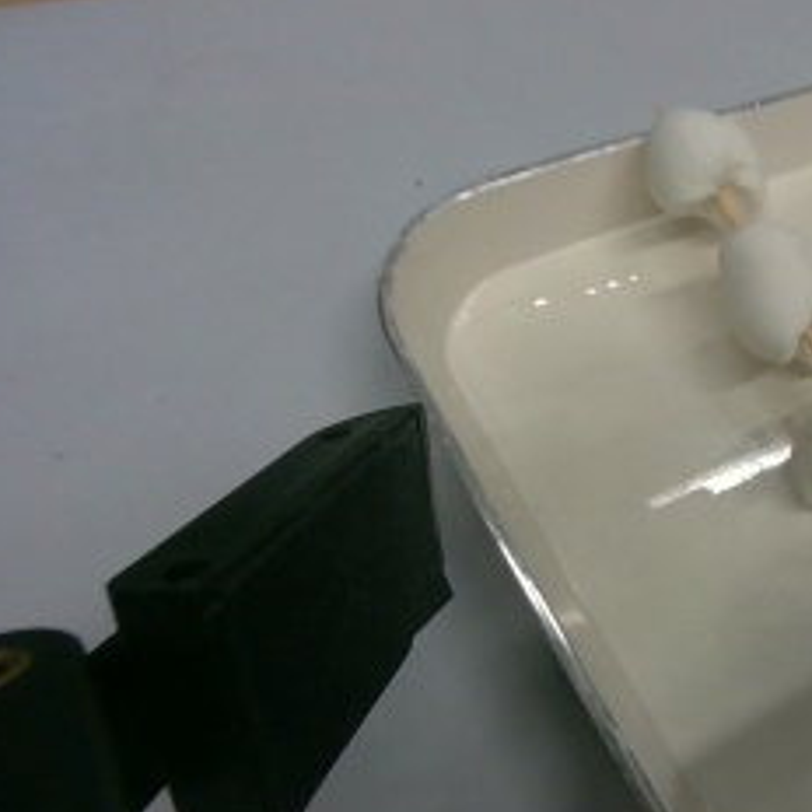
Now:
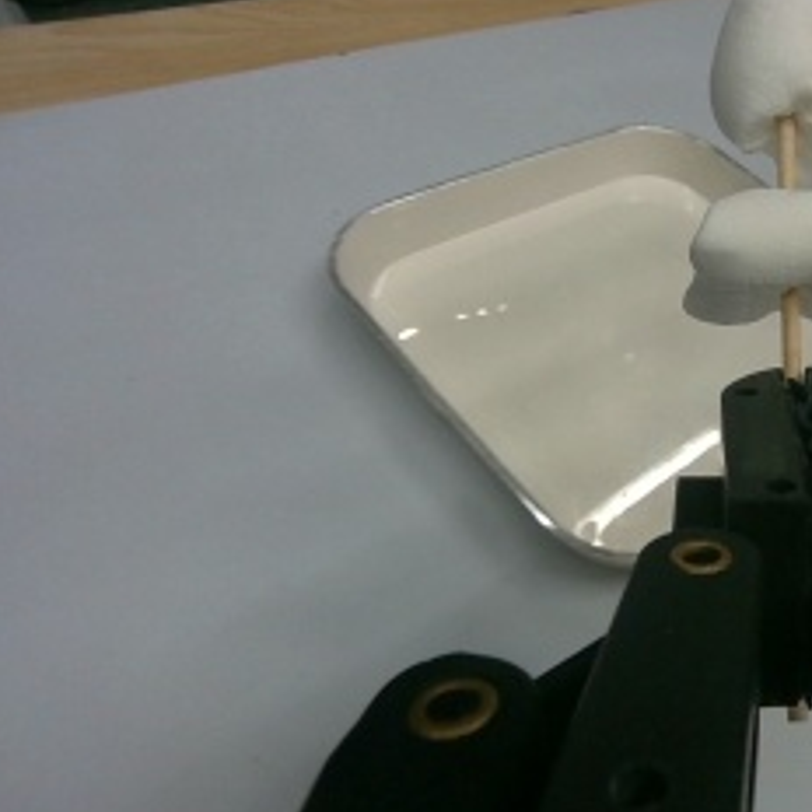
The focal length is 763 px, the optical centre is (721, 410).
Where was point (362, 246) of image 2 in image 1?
[435, 258]
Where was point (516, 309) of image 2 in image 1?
[670, 376]
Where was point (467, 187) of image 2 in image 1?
[612, 162]
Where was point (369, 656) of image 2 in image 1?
out of view
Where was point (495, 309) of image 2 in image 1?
[637, 374]
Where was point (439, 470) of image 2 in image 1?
[515, 693]
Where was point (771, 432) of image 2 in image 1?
on the gripper
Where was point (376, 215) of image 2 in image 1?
[463, 205]
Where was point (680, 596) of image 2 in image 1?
on the gripper
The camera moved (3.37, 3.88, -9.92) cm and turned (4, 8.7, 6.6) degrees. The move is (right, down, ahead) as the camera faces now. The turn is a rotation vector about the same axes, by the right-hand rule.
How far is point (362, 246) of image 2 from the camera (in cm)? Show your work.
In image 1: (435, 258)
Lens distortion: small
With the camera's turn undone = (435, 258) rotated by (-4, -8.7, -6.6) degrees = (284, 346)
Disparity in y = 346 − 246 = 100 px
Pixels from centre = 346 − 410 = -64 px
Depth = (focal length × move down − pixels from centre × move ahead) / disparity = (763 × 3.88 − (-64) × (-9.92)) / 100 = (2960.44 − 634.88) / 100 = 2325.56 / 100 = 23.3 cm
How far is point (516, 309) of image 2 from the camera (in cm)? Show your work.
In image 1: (670, 376)
Lens distortion: small
With the camera's turn undone = (670, 376) rotated by (-4, -8.7, -6.6) degrees = (551, 442)
Disparity in y = 442 − 309 = 133 px
Pixels from centre = 442 − 410 = 32 px
Depth = (focal length × move down − pixels from centre × move ahead) / disparity = (763 × 3.88 − 32 × (-9.92)) / 133 = (2960.44 − (-317.44)) / 133 = 3277.88 / 133 = 24.6 cm
